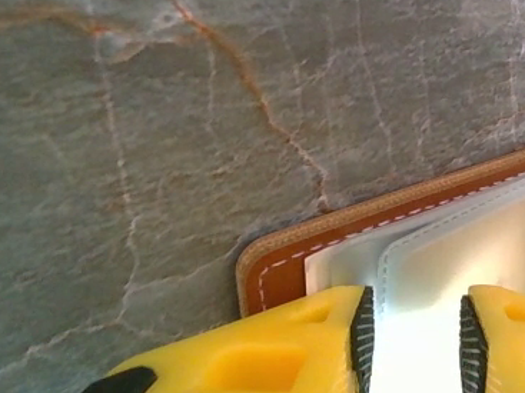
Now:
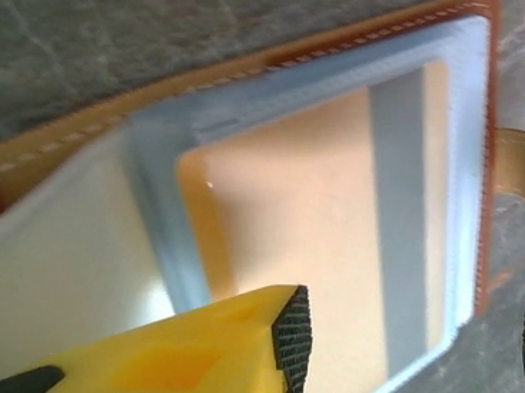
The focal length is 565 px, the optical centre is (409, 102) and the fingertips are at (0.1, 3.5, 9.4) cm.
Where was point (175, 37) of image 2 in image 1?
[473, 123]
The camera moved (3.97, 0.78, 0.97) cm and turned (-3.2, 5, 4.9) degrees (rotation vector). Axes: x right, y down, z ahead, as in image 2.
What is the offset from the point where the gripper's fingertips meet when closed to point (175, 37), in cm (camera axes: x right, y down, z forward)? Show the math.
In image 1: (473, 123)
Lens distortion: small
With the camera's turn undone = (473, 123) rotated by (3.2, -5, -4.9) degrees = (424, 88)
Parallax in x = 424 − 175 = 249 px
Pixels from centre = 424 − 409 = 15 px
Depth = (focal length × move right − pixels from centre × move ahead) / parallax = (565 × 3.97 − 15 × 0.97) / 249 = (2243.05 − 14.55) / 249 = 2228.5 / 249 = 8.9 cm
Right of the camera = (x − centre x) × depth / focal length = (175 − 409) × 8.9 / 565 = -3.7 cm
Down from the camera = (y − centre y) × depth / focal length = (37 − 102) × 8.9 / 565 = -1.0 cm
Offset = (right, down, depth) − fingertips = (-3.7, -1.0, 8.9) − (0.1, 3.5, 9.4) = (-3.8, -4.5, -0.5) cm
Would closing now pinch that exact spot? no
